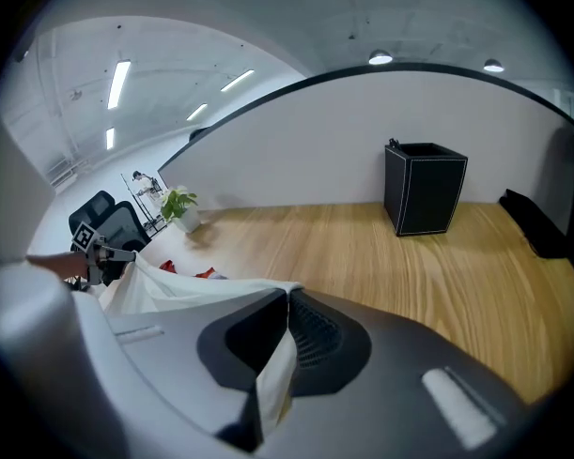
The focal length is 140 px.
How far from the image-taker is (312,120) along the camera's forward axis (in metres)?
0.201

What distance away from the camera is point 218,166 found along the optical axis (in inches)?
13.70

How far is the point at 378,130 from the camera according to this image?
0.169 meters

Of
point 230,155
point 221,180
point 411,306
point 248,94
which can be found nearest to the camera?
point 411,306

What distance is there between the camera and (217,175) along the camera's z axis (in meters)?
0.372

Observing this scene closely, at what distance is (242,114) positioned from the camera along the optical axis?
0.762ft

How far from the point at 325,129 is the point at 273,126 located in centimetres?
9.9

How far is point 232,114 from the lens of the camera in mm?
241

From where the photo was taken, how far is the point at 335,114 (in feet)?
0.593

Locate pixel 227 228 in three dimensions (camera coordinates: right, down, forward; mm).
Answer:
(-147, -1, 338)

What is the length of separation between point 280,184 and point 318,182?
8.8 cm

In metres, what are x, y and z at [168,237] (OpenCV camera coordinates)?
(-0.423, 0.036, 0.425)

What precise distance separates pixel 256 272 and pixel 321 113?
0.275 meters

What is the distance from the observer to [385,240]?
0.568 feet

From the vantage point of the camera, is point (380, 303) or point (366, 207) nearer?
point (380, 303)

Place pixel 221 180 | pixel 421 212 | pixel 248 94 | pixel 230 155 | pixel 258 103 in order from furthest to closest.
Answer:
pixel 248 94, pixel 221 180, pixel 230 155, pixel 258 103, pixel 421 212

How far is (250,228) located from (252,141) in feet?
0.627

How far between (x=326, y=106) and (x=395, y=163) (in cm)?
14.2

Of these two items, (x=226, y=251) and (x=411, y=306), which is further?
(x=226, y=251)

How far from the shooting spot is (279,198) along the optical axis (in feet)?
1.109

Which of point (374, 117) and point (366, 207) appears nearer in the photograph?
point (374, 117)

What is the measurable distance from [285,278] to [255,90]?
17.654 ft

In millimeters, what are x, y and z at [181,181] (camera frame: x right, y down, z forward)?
(-414, -182, 464)
